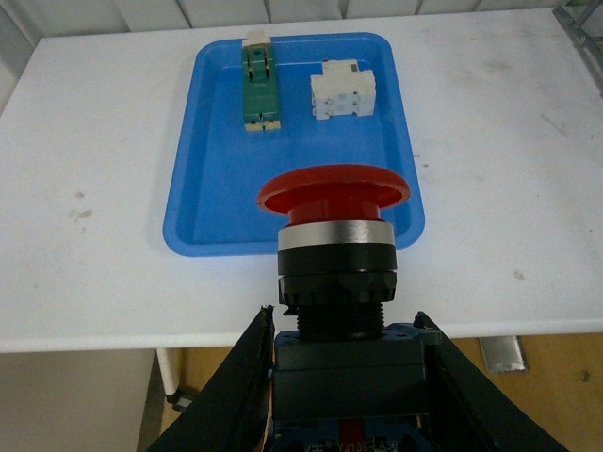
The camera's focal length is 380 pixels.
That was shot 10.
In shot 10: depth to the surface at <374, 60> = 50 cm.
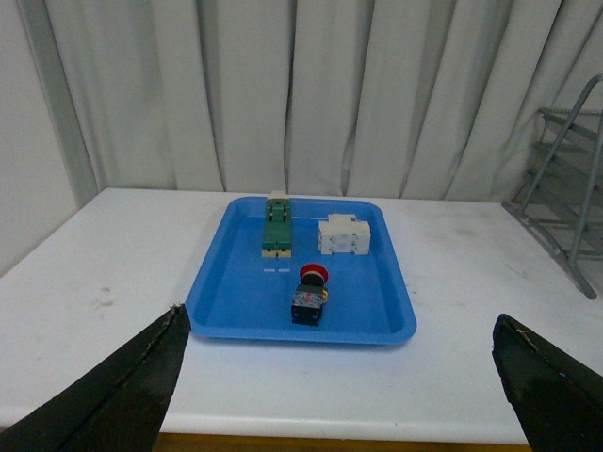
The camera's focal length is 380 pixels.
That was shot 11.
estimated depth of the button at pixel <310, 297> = 44 cm.
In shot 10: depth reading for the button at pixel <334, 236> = 8 cm.
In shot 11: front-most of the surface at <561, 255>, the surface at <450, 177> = The surface at <561, 255>.
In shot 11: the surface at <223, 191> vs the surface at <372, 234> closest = The surface at <372, 234>.
